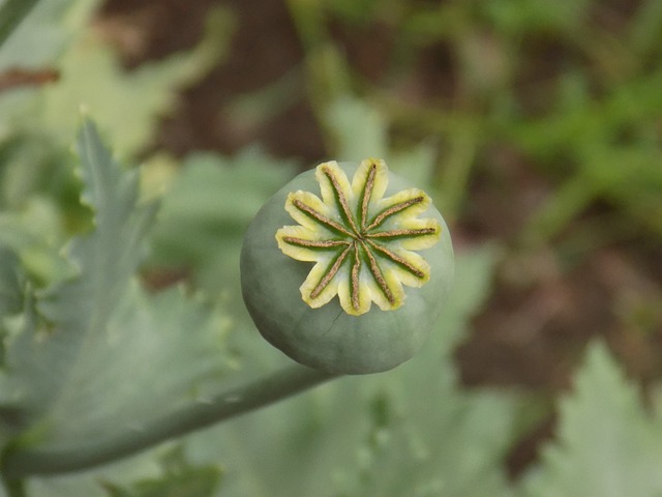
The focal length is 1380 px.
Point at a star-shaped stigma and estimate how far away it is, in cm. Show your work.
Pixel: (359, 238)
Edge pixels: (289, 195), (427, 280)
Span in the image = √((427 - 289)² + (280 - 195)²) = 162 px
Real span ≈ 2.8 cm
Depth = focal length × real span / span in the image = 1380 × 2.8 / 162 = 23.9 cm
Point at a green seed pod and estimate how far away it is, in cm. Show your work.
Pixel: (347, 267)
Edge pixels: (278, 348), (415, 188)
Span in the image = √((415 - 278)² + (348 - 188)²) = 211 px
Real span ≈ 3.7 cm
Depth = focal length × real span / span in the image = 1380 × 3.7 / 211 = 24.2 cm
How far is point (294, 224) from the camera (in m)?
0.239
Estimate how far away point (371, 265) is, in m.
0.239
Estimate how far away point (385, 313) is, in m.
0.241
